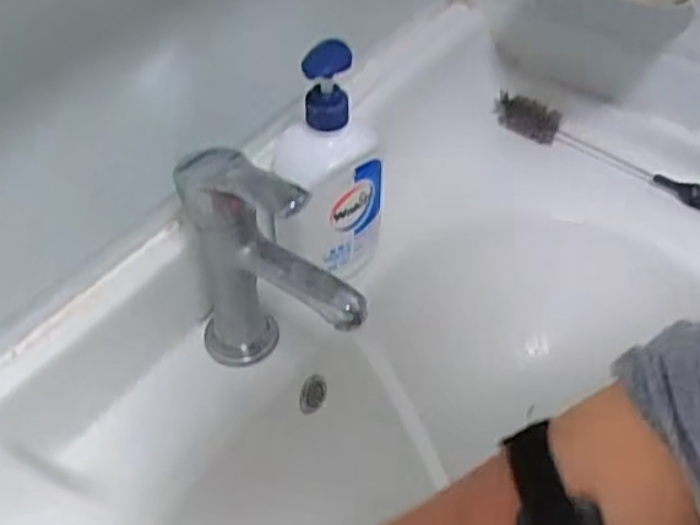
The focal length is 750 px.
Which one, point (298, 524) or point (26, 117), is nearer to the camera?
point (298, 524)

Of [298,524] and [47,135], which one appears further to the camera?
[47,135]

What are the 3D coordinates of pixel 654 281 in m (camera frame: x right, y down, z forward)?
(0.275, 0.017, 0.678)

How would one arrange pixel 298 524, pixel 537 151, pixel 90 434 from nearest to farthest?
pixel 90 434 → pixel 298 524 → pixel 537 151

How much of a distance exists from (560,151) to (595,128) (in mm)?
38

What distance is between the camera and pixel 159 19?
0.836 meters

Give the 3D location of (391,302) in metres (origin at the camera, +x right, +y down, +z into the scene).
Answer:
(0.037, 0.035, 0.661)

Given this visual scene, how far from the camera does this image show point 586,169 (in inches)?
28.21

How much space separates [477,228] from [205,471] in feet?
1.058

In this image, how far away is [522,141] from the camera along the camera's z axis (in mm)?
746

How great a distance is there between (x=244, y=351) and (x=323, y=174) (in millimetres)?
147

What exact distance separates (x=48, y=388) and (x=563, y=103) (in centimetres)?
53.9

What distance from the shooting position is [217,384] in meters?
0.566

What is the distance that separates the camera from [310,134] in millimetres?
535

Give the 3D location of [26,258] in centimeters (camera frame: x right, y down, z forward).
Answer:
(-43.7, -0.6, 101.0)

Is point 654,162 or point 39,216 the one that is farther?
point 39,216

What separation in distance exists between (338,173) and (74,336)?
21.5cm

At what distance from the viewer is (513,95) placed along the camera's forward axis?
75.8 cm

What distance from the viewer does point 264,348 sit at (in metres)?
0.578

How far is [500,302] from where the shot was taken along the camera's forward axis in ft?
2.243

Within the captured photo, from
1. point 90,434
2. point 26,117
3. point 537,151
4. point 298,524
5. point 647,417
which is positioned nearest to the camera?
point 647,417

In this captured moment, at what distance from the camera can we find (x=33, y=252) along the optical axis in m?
1.006

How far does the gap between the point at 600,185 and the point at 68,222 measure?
686 millimetres
